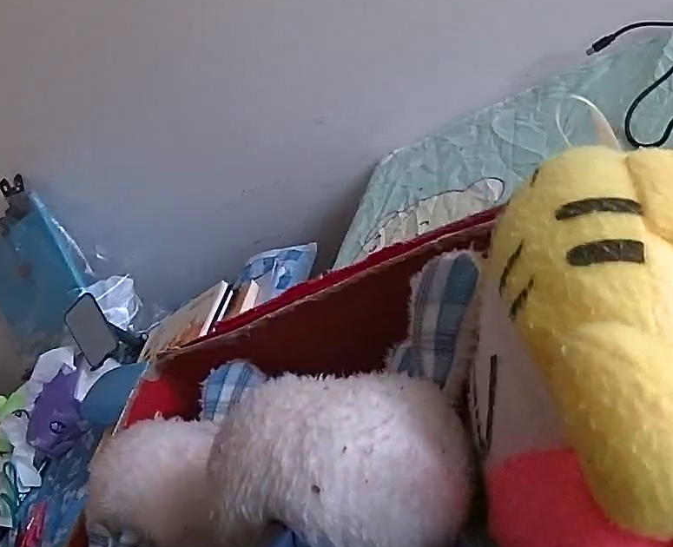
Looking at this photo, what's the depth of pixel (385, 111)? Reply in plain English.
The distance between the lens and pixel (385, 111) is 26.9 inches.
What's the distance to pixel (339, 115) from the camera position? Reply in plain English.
Measured from the camera, pixel (339, 115) is 27.6 inches away.
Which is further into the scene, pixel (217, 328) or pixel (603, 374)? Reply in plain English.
Looking at pixel (217, 328) and pixel (603, 374), the one further back is pixel (217, 328).
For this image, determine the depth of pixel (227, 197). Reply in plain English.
Relative to the camera, pixel (227, 197) sits at a depth of 32.2 inches.
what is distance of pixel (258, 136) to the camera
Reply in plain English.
The range from the camera to pixel (258, 136) is 29.4 inches.
